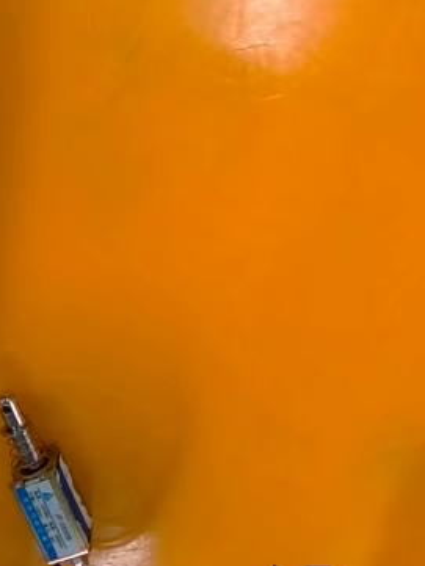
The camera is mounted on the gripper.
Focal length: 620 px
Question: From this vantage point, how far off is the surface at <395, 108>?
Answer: 160 mm

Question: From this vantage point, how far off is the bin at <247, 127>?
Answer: 154 mm

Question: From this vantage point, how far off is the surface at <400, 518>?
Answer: 212 mm

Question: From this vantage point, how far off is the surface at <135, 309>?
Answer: 166 mm

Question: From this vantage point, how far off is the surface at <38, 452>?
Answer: 169 mm

